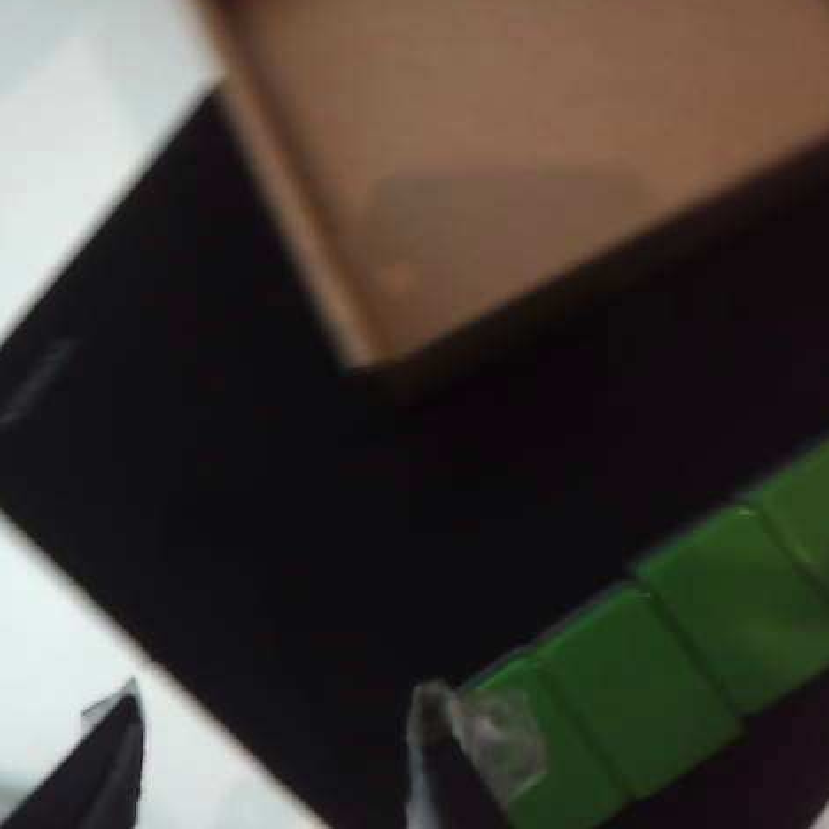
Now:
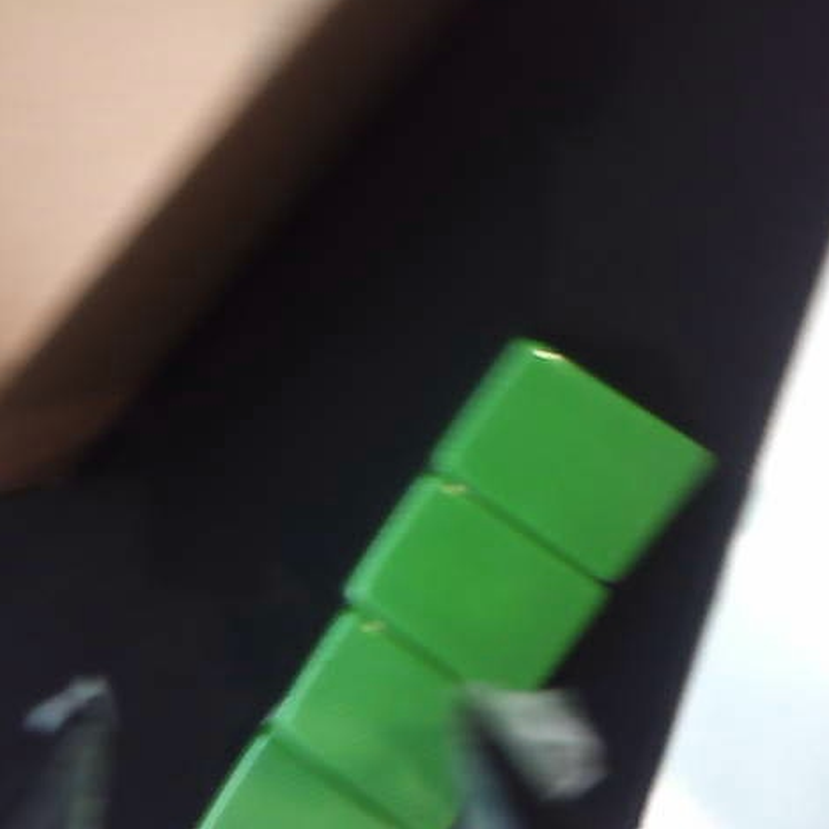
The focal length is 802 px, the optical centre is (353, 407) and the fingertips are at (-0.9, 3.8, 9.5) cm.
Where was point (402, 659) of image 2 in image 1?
[661, 635]
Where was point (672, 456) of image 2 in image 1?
out of view
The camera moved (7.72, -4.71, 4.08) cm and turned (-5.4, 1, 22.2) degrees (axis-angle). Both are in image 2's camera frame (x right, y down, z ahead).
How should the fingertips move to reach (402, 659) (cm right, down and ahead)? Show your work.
Match in image 1: (661, 635)
Lens distortion: small
With the camera's turn undone = (661, 635) rotated by (5.4, -1, -22.2) degrees = (688, 429)
Disparity in x = 688 - 402 = 286 px
Pixels from centre = 688 - 353 = 335 px
Depth = (focal length · move right - pixels from centre · move ahead) / disparity = (802 · 7.72 - 335 · 4.08) / 286 = (6191.44 - 1366.8) / 286 = 4824.64 / 286 = 16.9 cm
Right of the camera = (x - centre x) · depth / focal length = (402 - 353) · 16.9 / 802 = 1.0 cm
Down from the camera = (y - centre y) · depth / focal length = (659 - 407) · 16.9 / 802 = 5.3 cm
Offset = (right, down, depth) - fingertips = (1.0, 5.3, 16.9) - (-0.9, 3.8, 9.5) = (1.9, 1.5, 7.4) cm
Would closing now pinch that exact spot? no
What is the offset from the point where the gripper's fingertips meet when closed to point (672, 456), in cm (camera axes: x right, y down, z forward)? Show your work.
Match in image 1: out of view, so can't triangulate
Estimated depth ≈ 15.7 cm
Right of the camera = (x - centre x) · depth / focal length = (672 - 353) · 15.7 / 802 = 6.2 cm
Down from the camera = (y - centre y) · depth / focal length = (456 - 407) · 15.7 / 802 = 1.0 cm
Offset = (right, down, depth) - fingertips = (6.2, 1.0, 15.7) - (-0.9, 3.8, 9.5) = (7.1, -2.8, 6.2) cm
Would closing now pinch that exact spot? no
